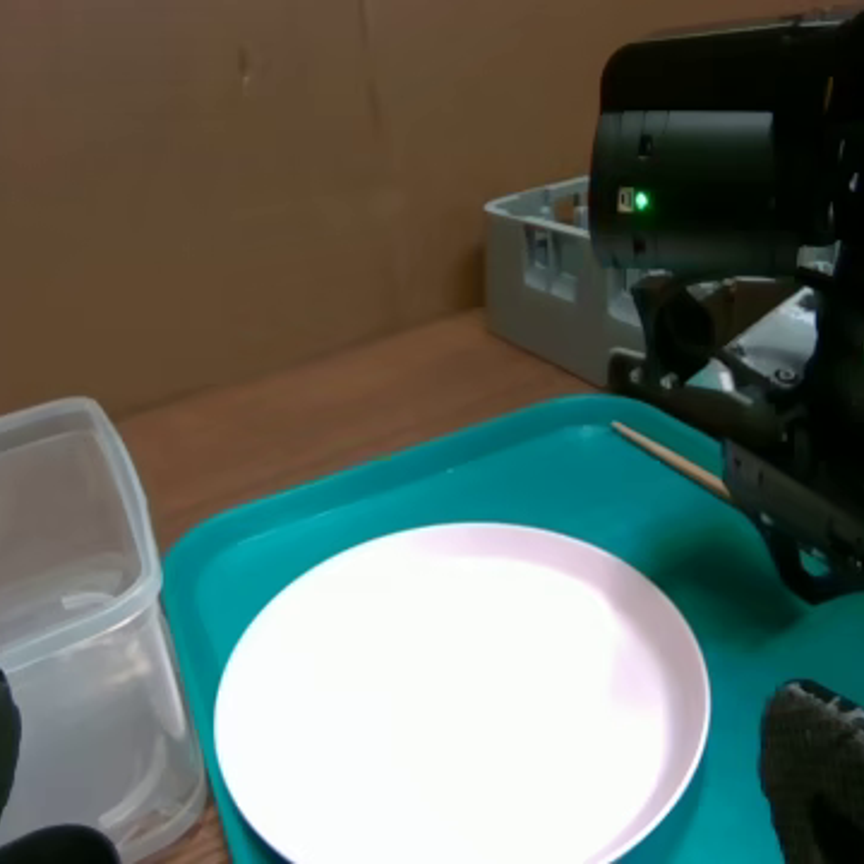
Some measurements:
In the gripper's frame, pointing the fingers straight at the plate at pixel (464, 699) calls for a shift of 3 centimeters right and 16 centimeters down.
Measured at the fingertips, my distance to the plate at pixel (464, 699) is 23 centimeters.
